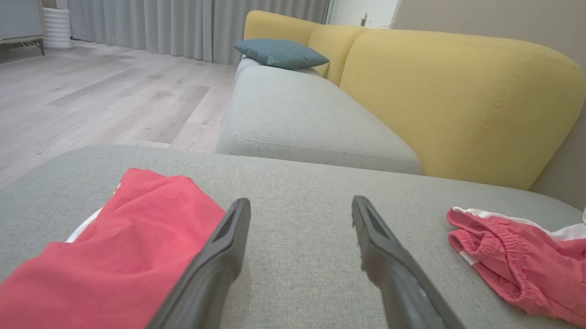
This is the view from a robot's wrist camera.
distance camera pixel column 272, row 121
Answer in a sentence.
Pixel column 272, row 121 is at a depth of 0.68 m.
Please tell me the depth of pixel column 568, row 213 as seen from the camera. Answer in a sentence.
The distance from the camera to pixel column 568, row 213 is 0.50 m.
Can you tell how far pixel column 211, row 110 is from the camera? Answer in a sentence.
Along the camera's viewing axis, pixel column 211, row 110 is 1.77 m out.
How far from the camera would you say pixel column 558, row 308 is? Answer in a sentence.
In camera coordinates, pixel column 558, row 308 has a depth of 0.22 m.
